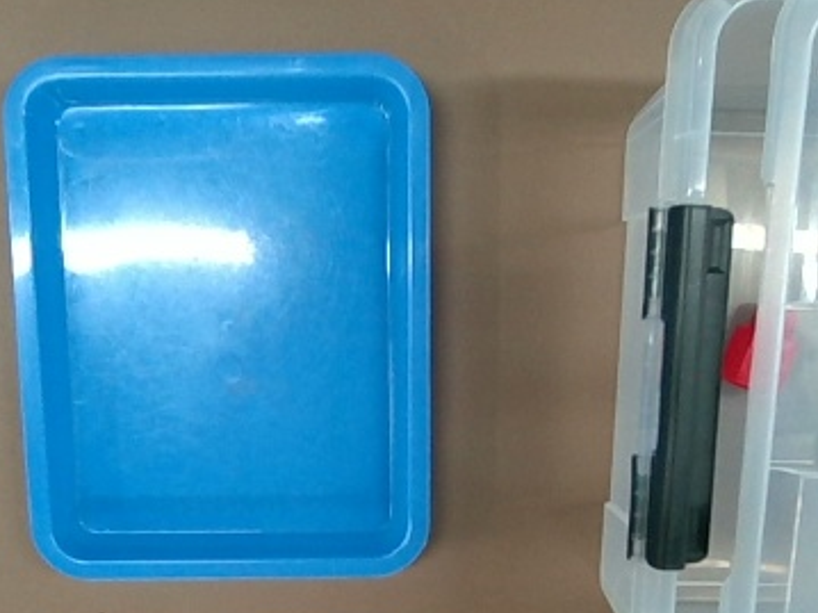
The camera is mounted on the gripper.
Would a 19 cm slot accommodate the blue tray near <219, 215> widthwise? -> nope
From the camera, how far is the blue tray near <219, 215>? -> 57.7 cm
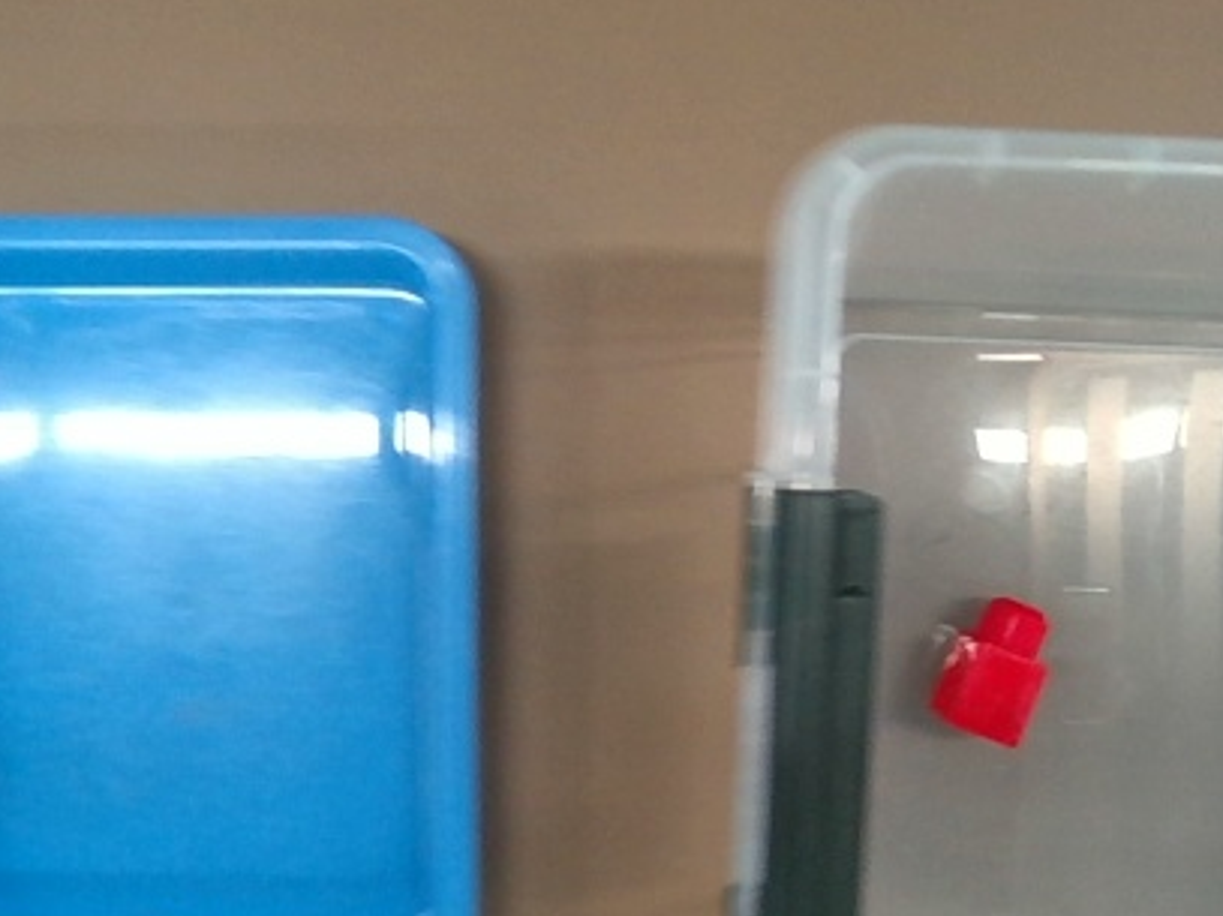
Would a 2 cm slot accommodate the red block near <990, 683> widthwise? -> nope
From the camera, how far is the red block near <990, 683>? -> 47.2 cm
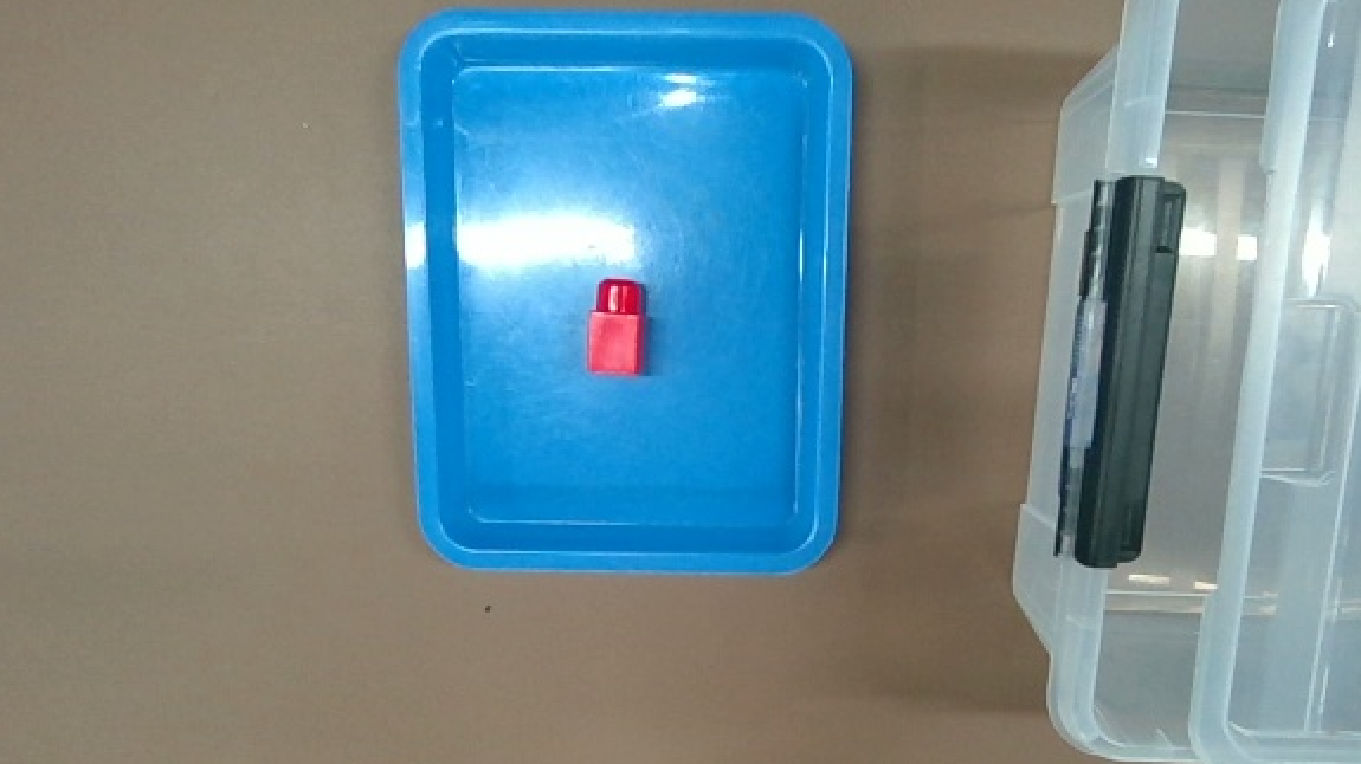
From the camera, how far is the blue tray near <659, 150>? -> 56.0 cm
